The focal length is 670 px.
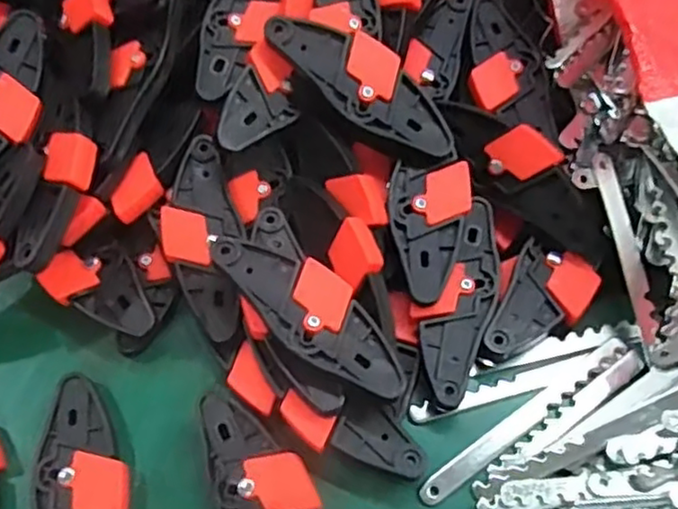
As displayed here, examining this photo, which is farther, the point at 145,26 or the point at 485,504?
the point at 145,26

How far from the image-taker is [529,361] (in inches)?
15.56

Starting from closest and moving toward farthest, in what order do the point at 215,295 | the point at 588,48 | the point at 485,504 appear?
the point at 485,504
the point at 215,295
the point at 588,48

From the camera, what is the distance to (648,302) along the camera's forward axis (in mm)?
386

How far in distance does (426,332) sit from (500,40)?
0.198 metres

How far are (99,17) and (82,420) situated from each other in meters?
0.235

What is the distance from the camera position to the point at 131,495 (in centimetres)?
35.6

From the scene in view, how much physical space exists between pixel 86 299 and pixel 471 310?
22.4 cm

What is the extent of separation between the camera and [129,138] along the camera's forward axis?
0.397 meters

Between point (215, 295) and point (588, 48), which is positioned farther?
point (588, 48)

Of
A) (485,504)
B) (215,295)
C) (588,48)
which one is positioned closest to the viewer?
(485,504)

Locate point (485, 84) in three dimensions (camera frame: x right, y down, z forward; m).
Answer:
(0.091, -0.105, 0.421)

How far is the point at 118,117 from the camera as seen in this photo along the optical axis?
0.396m

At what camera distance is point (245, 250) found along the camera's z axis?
369mm

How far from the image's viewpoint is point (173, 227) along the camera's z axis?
394mm

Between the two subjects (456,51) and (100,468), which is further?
(456,51)

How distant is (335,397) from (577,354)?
5.93 inches

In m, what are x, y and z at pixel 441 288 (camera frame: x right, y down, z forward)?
(0.057, 0.019, 0.375)

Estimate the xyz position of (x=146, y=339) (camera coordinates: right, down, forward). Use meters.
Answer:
(-0.115, 0.051, 0.398)

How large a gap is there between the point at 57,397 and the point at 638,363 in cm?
32.9

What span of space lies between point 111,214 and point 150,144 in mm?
51

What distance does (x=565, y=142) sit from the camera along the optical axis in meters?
0.407

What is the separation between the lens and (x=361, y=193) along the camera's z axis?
0.384m
